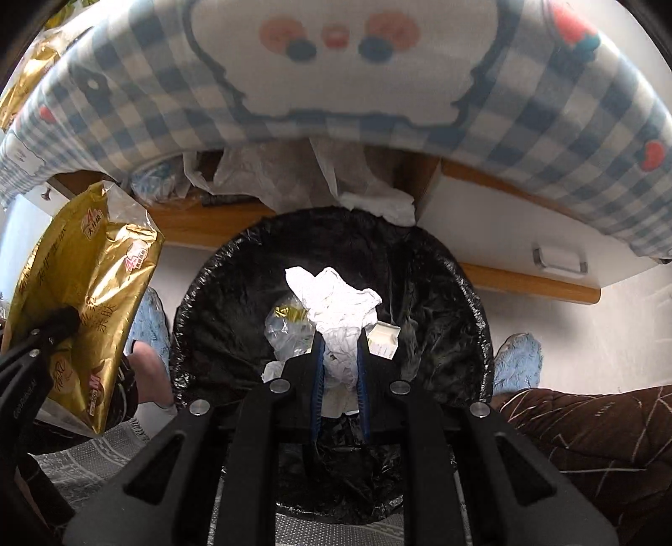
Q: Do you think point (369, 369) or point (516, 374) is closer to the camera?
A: point (369, 369)
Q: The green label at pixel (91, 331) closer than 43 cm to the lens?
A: not in the image
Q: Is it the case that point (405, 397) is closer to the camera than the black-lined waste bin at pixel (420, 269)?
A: yes
